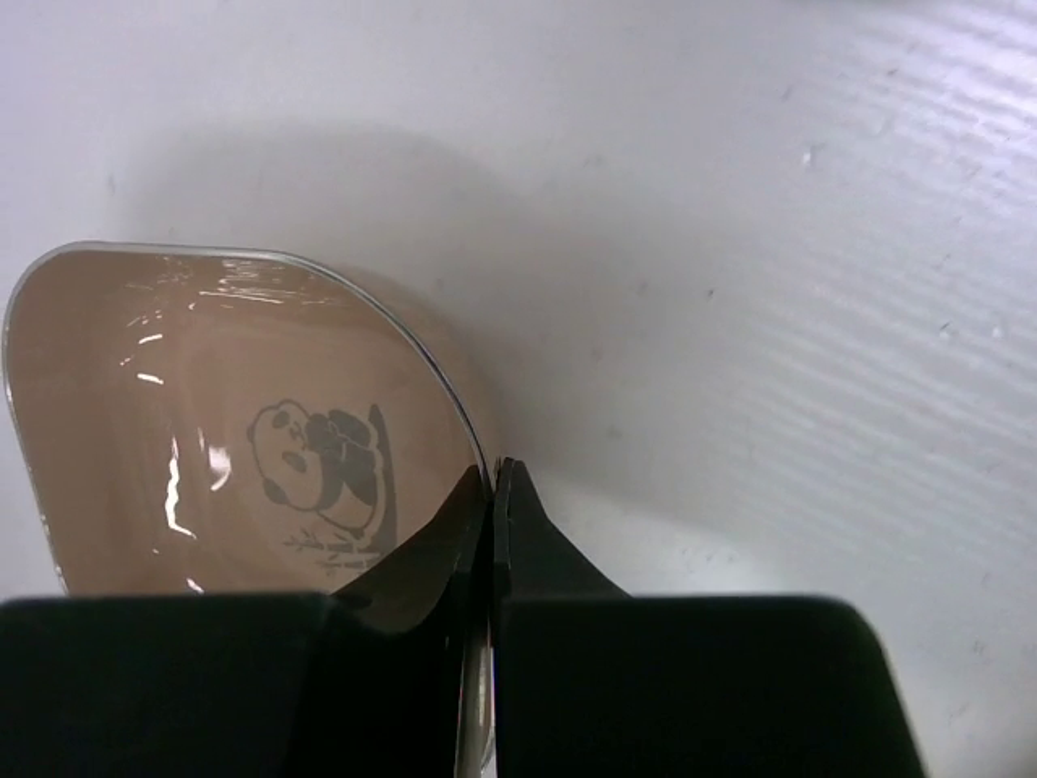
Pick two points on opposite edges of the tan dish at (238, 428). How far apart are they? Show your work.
True span ≈ 12.8 cm
Edge pixels: (16, 420), (489, 414)
Span in the image = √((489 - 16)² + (420 - 414)²) = 473 px
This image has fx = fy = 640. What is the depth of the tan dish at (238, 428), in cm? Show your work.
Distance from the camera = focal length · true span / span in the image = 640 · 12.8 / 473 = 17.3 cm
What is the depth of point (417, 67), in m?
0.149
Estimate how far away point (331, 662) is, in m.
0.035
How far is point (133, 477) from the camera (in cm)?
19.5
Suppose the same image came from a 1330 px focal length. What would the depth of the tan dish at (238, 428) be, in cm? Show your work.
Distance from the camera = focal length · true span / span in the image = 1330 · 12.8 / 473 = 36.0 cm
